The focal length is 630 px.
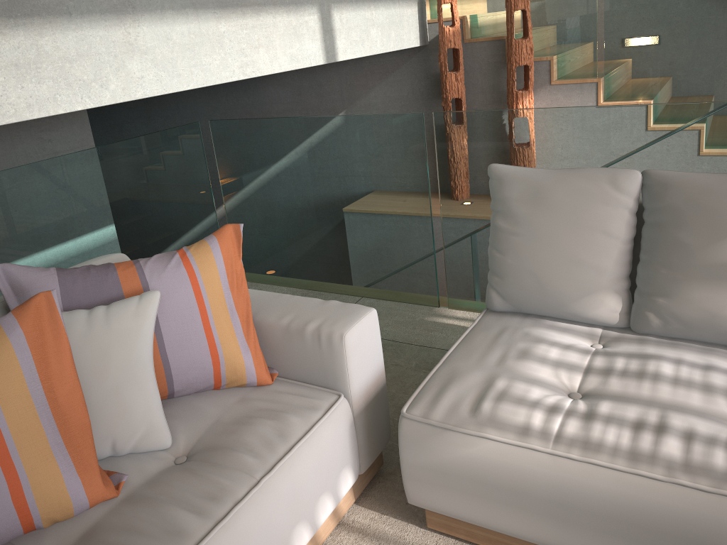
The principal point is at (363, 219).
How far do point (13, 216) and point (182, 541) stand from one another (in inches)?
73.9

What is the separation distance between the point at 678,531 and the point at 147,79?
7.75ft

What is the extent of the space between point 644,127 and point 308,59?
73.9 inches

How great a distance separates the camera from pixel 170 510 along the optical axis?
1369 mm

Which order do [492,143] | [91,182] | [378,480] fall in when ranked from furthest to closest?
[91,182] → [492,143] → [378,480]

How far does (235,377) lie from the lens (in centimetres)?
180

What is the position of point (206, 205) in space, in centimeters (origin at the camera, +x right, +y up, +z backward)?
(-90, 8, -363)

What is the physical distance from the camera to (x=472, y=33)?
478cm

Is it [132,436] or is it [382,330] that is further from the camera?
[382,330]

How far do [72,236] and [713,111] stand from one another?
2.73 m

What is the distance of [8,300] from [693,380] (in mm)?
1815

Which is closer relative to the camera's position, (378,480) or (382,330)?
(378,480)

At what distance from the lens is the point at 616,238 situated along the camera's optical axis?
1.92 meters

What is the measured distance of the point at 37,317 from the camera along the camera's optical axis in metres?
1.45

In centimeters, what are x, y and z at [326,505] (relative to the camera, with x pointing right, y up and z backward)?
(-10, -77, -168)

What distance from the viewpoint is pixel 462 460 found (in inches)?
62.0

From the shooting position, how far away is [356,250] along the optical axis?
10.8ft

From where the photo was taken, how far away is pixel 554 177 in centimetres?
200

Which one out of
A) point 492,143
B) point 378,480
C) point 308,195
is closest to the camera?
point 378,480

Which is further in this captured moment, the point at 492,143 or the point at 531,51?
the point at 531,51

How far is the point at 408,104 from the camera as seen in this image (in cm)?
514

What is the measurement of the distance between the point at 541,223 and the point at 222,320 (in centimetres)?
102

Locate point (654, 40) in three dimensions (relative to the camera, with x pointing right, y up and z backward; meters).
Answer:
(1.94, 1.20, -4.19)
